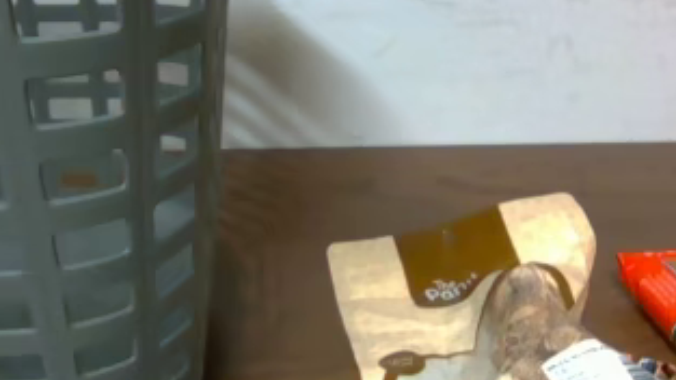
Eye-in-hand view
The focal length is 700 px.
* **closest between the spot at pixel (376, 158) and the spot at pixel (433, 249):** the spot at pixel (433, 249)
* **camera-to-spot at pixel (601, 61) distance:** 24.6 inches
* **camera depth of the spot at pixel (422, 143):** 25.3 inches
